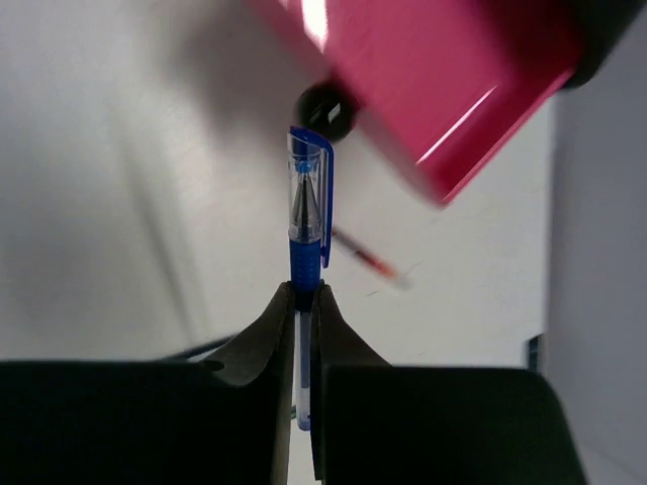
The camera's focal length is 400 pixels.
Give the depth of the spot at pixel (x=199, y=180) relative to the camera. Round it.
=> Estimated at 31 cm.
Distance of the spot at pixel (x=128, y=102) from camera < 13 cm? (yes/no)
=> No.
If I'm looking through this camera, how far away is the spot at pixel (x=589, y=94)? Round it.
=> I'd estimate 42 cm.
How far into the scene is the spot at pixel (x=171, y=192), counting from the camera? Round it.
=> About 30 cm from the camera.
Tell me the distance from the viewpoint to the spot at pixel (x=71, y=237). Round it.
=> Approximately 28 cm.
